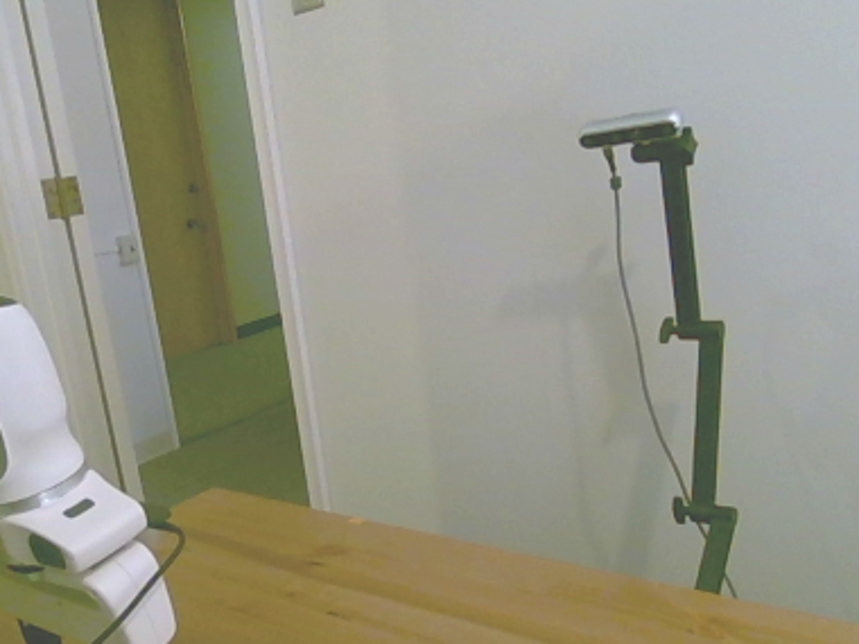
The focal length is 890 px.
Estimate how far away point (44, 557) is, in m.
0.586
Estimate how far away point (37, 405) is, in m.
0.584
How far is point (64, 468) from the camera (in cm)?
60.5
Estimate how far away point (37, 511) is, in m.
0.594
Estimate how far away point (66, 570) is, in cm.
58.9
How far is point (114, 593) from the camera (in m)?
0.580
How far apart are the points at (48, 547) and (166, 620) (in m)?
0.094
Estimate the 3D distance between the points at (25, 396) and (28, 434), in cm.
2.6
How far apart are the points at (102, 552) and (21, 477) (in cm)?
7.4
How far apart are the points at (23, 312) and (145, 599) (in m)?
0.208
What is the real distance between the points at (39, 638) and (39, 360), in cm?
24.2
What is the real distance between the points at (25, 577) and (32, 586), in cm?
1.1
